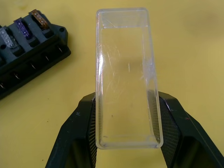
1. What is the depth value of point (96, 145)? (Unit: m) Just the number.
0.074
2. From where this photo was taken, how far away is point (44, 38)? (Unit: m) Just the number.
0.120
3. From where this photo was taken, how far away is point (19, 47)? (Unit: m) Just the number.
0.114
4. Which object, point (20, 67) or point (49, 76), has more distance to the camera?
point (49, 76)
